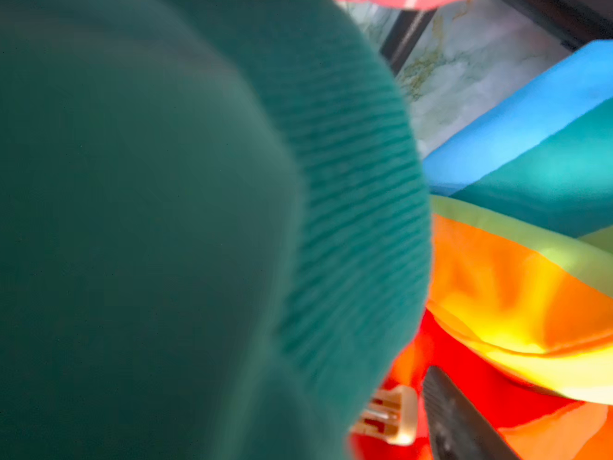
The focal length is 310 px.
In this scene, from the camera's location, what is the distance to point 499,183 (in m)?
0.13

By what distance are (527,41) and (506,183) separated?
0.11 m

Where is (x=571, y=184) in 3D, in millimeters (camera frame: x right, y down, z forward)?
(105, -17, 120)

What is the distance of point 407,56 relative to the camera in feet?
0.65

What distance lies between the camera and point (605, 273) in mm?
98

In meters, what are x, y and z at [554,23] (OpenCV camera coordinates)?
(0.132, -0.103, 0.155)

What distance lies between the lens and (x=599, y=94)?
0.11 meters

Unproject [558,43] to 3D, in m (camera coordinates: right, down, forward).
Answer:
(0.146, -0.101, 0.169)

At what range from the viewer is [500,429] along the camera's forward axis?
0.404 ft

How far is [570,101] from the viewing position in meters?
0.12

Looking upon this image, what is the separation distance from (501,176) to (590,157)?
3.0cm

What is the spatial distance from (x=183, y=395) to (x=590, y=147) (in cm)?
15.2

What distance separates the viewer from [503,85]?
0.19 m

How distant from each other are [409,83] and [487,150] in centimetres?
11.1

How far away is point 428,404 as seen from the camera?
0.09 metres

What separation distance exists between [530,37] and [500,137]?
0.10m

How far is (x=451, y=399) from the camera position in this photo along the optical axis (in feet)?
0.26
